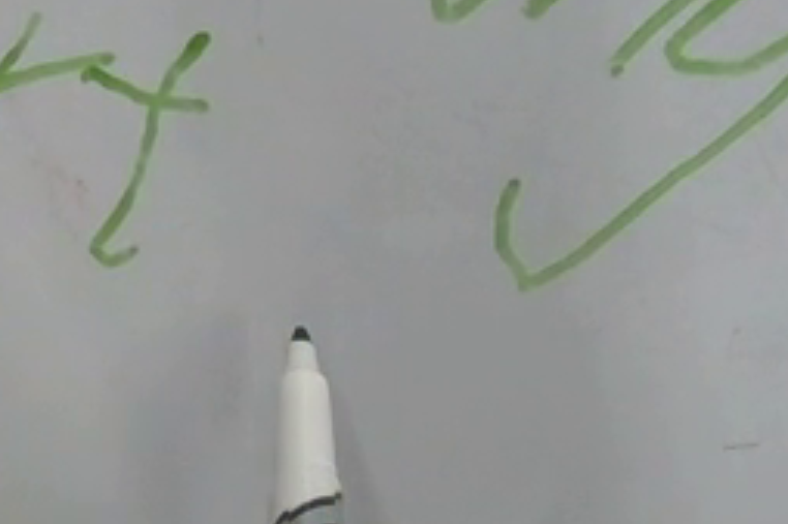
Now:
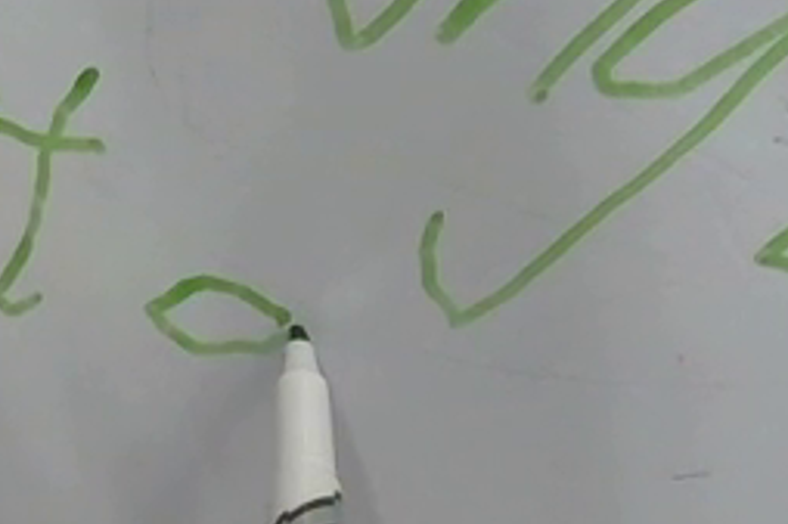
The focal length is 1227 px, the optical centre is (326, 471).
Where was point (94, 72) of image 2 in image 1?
[206, 36]
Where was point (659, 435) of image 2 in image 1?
[712, 403]
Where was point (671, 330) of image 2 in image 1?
[728, 299]
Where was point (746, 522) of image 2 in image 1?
out of view
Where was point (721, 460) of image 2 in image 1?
[770, 430]
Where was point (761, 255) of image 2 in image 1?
out of view
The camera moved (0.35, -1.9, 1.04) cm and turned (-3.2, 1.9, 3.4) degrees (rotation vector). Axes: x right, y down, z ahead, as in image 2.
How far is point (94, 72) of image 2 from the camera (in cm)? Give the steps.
Same point in image 1: (206, 36)
Lens distortion: small
Corrected for the turn = (206, 36) rotated by (3.2, -1.9, -3.4) degrees = (133, -35)
Parallax in y = -35 − 72 = -107 px
Pixels from centre = -35 − 471 = -506 px
Depth = (focal length × move down − pixels from centre × move ahead) ÷ parallax = (1227 × (-1.9) − (-506) × 1.04) ÷ (-107) = (-2331.3 − (-526.24)) ÷ (-107) = -1805.06 ÷ (-107) = 16.9 cm
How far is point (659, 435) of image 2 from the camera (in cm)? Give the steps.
Same point in image 1: (712, 403)
Lens distortion: small
Corrected for the turn = (712, 403) rotated by (3.2, -1.9, -3.4) degrees = (663, 313)
Parallax in y = 313 − 435 = -122 px
Pixels from centre = 313 − 471 = -158 px
Depth = (focal length × move down − pixels from centre × move ahead) ÷ parallax = (1227 × (-1.9) − (-158) × 1.04) ÷ (-122) = (-2331.3 − (-164.32)) ÷ (-122) = -2166.98 ÷ (-122) = 17.8 cm
